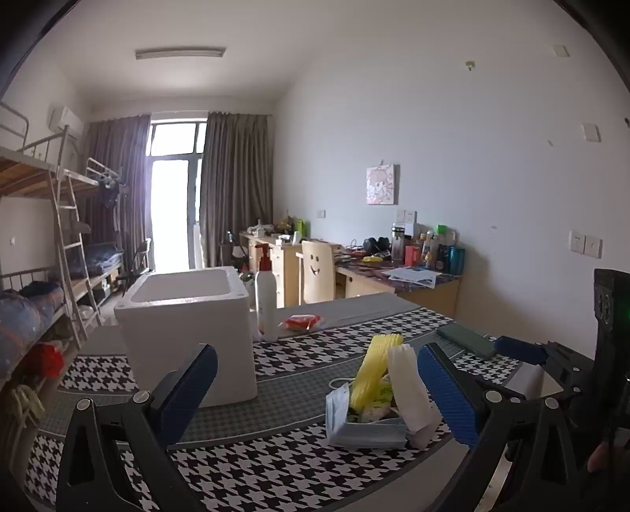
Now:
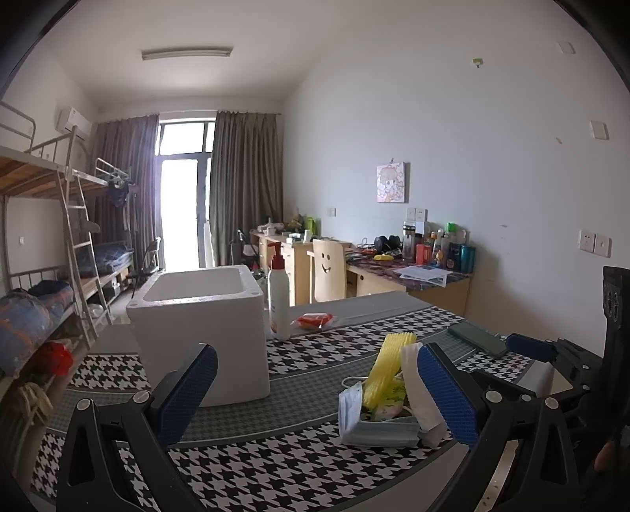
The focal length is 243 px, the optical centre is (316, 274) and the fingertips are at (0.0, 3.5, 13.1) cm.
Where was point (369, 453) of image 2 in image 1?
[357, 455]
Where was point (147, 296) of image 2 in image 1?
[135, 297]
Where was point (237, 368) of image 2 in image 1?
[225, 369]
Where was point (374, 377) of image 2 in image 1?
[360, 379]
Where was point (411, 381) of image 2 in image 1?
[398, 382]
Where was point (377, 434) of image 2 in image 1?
[364, 435]
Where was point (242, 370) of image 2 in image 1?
[230, 371]
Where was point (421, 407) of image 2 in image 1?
[410, 408]
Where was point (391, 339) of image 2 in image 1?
[378, 341]
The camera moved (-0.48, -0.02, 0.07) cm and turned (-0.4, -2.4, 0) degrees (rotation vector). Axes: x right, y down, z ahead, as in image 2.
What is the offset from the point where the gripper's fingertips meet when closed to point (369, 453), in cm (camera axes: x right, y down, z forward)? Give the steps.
Match in image 1: (357, 455)
Lens distortion: too large to triangulate
Depth by eye ≈ 22.0 cm
Right of the camera ≈ 6.1 cm
Down from the camera ≈ 20.7 cm
Offset = (right, down, depth) - fingertips = (6.1, 20.7, 22.0) - (0.0, 3.5, 13.1) = (6.1, 17.2, 8.9) cm
Is that point where the fingertips would close? no
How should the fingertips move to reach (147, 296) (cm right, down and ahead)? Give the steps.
Match in image 1: (135, 297)
Lens distortion: too large to triangulate
Depth by eye ≈ 26.6 cm
Right of the camera ≈ -22.5 cm
Down from the camera ≈ 2.9 cm
Offset = (right, down, depth) - fingertips = (-22.5, 2.9, 26.6) - (0.0, 3.5, 13.1) = (-22.5, -0.6, 13.5) cm
Is that point where the fingertips would close? no
